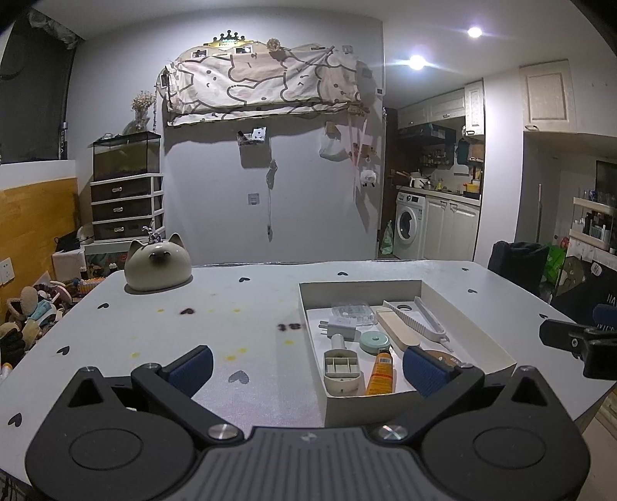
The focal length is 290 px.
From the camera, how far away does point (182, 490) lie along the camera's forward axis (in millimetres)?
39

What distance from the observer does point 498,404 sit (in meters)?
0.063

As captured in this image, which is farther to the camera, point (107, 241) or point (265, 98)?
point (265, 98)

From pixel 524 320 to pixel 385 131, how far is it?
1.199 m

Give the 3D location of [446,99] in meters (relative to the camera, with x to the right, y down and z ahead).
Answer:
(1.351, -1.768, 2.143)

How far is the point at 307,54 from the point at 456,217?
1.865 metres

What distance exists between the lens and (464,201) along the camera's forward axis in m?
2.150

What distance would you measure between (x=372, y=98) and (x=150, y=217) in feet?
3.999

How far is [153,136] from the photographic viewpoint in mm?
1061

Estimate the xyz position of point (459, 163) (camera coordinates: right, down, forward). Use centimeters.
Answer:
(168.8, -131.1, 269.7)

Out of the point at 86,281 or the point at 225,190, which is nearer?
the point at 86,281

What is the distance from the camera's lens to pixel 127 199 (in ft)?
3.414

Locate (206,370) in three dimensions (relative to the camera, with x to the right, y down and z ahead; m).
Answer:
(-0.048, 0.043, 0.127)

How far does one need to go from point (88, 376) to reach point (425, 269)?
0.857 meters

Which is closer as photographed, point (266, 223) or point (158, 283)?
point (158, 283)

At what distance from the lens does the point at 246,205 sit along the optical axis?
1370 mm

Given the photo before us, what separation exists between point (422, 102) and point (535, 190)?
1758 mm

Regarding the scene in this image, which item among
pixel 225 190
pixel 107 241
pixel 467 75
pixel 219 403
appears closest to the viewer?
pixel 219 403

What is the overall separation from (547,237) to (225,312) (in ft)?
7.597

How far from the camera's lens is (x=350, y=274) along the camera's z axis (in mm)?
752

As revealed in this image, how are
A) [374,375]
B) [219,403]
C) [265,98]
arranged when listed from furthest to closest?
[265,98] > [374,375] > [219,403]

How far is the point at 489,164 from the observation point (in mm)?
1746

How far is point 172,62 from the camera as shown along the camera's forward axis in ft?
3.285
